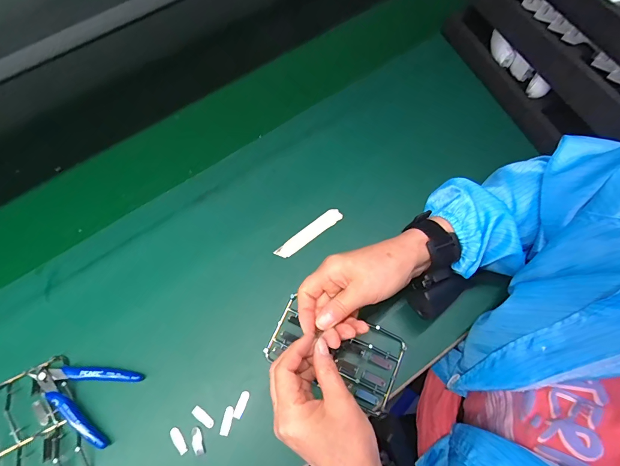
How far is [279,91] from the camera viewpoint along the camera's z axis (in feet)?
1.945

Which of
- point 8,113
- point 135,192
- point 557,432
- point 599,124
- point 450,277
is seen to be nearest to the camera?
point 557,432

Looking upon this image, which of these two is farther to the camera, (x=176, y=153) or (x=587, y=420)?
(x=176, y=153)

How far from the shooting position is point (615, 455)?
0.659 ft

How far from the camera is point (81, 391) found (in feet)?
1.267

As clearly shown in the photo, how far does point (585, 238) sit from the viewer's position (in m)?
0.278

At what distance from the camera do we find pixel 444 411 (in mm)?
452

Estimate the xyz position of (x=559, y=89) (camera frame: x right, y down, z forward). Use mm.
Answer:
(312, -180, 421)

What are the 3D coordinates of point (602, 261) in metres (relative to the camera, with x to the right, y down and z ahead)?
(0.231, 0.023, 0.267)

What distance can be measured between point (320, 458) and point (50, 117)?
1331 mm

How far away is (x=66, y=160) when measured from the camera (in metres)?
1.223

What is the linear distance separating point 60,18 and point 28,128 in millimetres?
1434

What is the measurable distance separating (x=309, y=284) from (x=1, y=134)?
1.303 m

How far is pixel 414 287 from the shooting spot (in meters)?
0.374

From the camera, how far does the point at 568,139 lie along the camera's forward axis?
0.370 meters

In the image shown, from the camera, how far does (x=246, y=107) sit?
583mm

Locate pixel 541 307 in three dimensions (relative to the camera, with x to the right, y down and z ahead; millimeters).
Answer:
(190, 61, 276)

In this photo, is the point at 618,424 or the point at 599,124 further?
the point at 599,124

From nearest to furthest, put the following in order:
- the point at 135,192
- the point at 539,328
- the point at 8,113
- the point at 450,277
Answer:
the point at 539,328
the point at 450,277
the point at 135,192
the point at 8,113

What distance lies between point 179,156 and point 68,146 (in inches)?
35.38

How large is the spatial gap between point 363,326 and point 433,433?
0.843ft

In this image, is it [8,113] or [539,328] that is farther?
[8,113]

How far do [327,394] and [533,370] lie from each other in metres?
0.161
